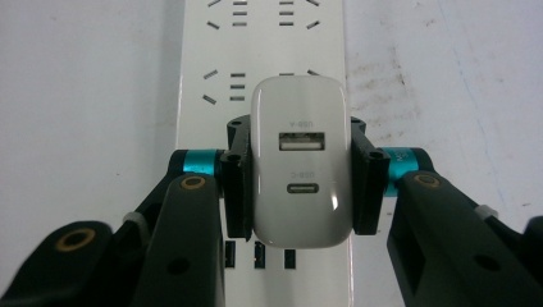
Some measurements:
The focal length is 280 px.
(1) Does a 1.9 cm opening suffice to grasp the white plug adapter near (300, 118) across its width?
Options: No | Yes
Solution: No
